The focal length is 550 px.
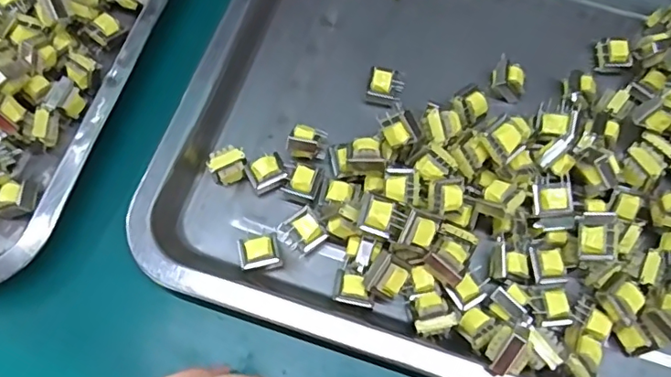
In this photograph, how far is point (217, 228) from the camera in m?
0.29

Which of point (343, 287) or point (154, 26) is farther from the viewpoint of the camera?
point (154, 26)

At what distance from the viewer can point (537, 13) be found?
34.6cm

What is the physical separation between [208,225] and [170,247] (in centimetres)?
2.6

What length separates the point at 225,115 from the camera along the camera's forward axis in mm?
308

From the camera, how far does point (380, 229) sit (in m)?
0.25

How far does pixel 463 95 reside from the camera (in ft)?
1.00

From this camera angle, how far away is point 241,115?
31.2 cm

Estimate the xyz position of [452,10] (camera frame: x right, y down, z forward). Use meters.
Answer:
(0.073, -0.112, 0.344)

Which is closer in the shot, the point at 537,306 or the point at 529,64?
the point at 537,306

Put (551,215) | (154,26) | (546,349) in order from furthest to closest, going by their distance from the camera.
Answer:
1. (154,26)
2. (551,215)
3. (546,349)

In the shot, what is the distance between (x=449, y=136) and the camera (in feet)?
0.92

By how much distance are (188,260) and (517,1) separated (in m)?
0.26

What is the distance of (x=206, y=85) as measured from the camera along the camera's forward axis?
30.4 centimetres

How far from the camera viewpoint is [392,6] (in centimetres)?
34.5

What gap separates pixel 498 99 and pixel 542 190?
3.01 inches

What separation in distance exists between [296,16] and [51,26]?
0.456ft

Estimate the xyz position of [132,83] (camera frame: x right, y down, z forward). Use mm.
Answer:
(-112, -58, 302)

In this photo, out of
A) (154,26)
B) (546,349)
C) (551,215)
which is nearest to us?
(546,349)

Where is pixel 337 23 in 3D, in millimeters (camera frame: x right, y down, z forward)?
(1, -102, 339)

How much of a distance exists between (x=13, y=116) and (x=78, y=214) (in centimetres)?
6.2

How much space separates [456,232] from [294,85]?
4.97 inches

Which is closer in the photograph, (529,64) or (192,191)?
(192,191)
